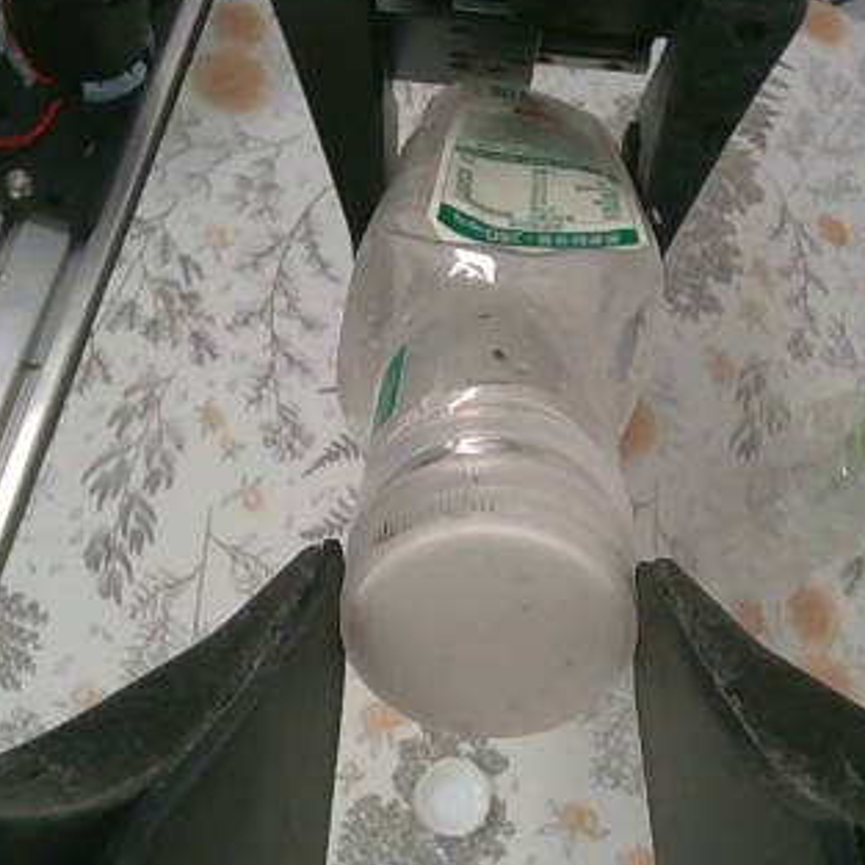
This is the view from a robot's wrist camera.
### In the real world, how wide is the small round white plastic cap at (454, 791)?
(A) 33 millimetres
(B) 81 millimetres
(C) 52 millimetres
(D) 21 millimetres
(A) 33 millimetres

